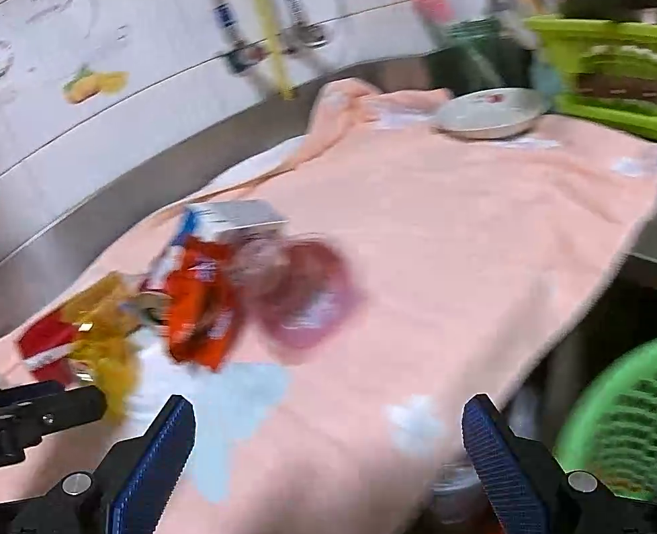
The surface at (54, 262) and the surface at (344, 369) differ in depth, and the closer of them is the surface at (344, 369).
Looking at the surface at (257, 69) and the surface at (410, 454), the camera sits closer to the surface at (410, 454).
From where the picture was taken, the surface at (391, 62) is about 28.3 inches away.
